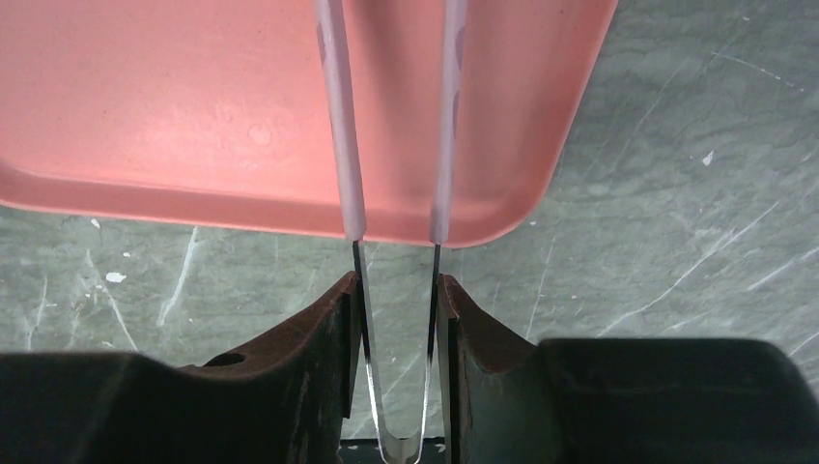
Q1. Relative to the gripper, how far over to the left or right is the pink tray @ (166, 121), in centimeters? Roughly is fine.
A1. 8 left

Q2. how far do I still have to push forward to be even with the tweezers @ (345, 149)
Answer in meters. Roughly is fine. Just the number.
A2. 0.02

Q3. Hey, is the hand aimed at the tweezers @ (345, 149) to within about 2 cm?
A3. no

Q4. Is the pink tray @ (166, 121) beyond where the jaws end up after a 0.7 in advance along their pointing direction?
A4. yes

